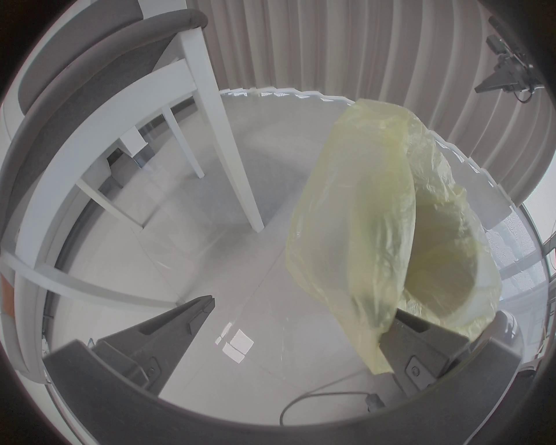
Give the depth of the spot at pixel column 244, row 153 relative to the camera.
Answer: 25.2 inches
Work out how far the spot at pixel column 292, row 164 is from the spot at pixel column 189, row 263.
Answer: 19.9 inches
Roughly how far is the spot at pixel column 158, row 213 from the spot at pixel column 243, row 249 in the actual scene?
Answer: 16.8 inches
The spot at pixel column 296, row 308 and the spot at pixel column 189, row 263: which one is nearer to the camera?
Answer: the spot at pixel column 296, row 308
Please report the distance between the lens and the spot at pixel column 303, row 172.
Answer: 21.4 inches
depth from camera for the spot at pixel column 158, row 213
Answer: 20.5 inches
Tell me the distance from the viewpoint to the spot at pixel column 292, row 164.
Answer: 22.4 inches
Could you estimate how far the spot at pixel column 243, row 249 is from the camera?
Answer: 16.4 inches
